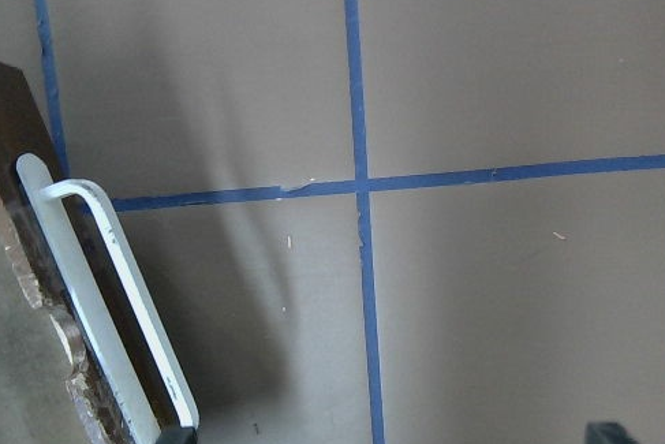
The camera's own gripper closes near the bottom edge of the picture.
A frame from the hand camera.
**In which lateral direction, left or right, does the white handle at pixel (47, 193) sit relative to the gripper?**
left

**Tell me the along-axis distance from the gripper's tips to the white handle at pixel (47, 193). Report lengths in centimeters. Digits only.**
19.7

